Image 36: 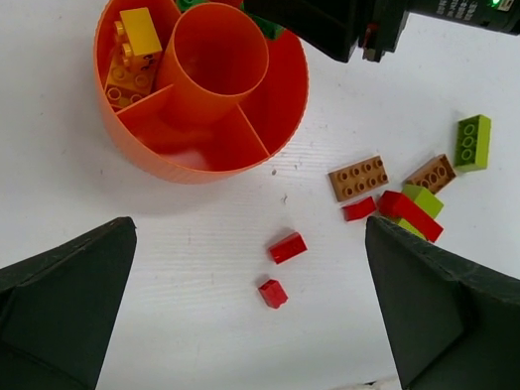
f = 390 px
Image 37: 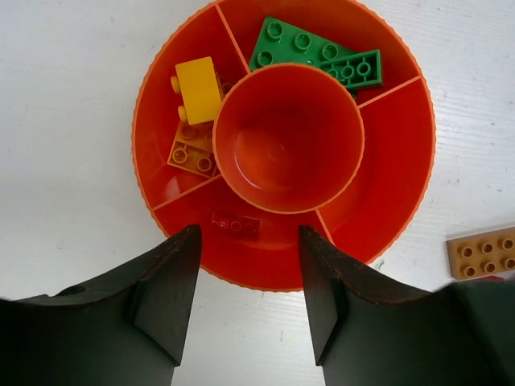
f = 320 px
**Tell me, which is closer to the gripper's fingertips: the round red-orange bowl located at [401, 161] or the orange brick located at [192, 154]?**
The orange brick

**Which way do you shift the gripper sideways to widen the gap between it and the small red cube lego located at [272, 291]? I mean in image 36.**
Left

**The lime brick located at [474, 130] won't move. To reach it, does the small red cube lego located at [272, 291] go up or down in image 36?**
Up

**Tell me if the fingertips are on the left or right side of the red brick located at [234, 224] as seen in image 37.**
Right

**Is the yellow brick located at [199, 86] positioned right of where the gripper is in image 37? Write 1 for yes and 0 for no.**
0

